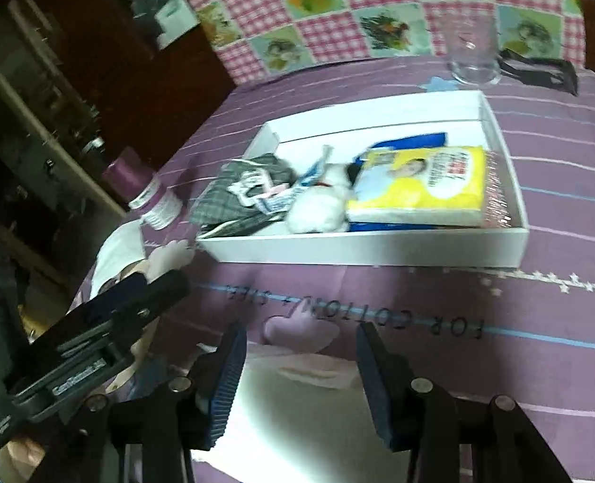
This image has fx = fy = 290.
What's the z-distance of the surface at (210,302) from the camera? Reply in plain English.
The depth of the surface at (210,302) is 0.263 m.

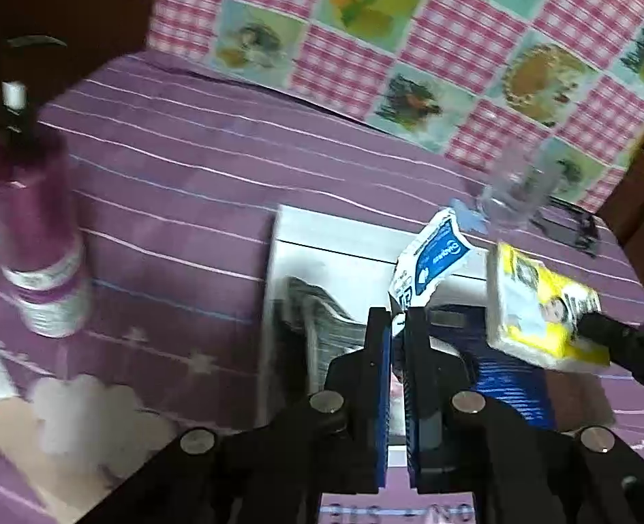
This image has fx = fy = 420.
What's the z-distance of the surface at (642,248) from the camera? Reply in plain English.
The depth of the surface at (642,248) is 0.624 m.

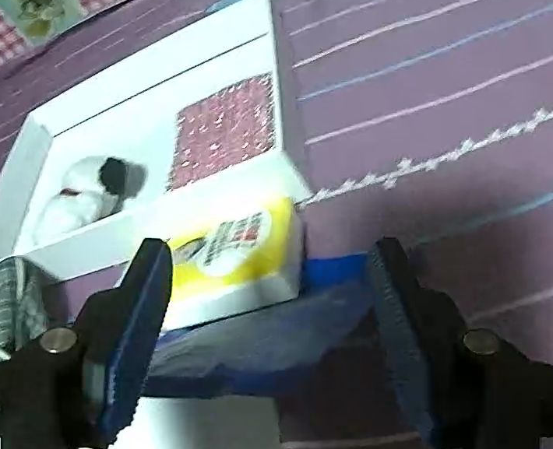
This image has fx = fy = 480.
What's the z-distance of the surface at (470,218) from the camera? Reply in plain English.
The depth of the surface at (470,218) is 0.207 m.

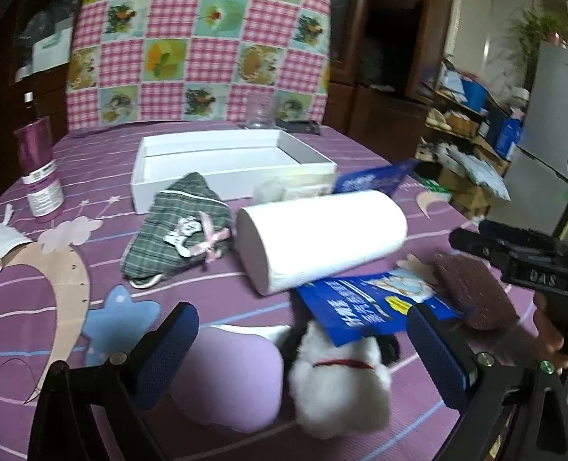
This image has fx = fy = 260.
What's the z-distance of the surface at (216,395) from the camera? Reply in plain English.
The depth of the surface at (216,395) is 0.111 m.

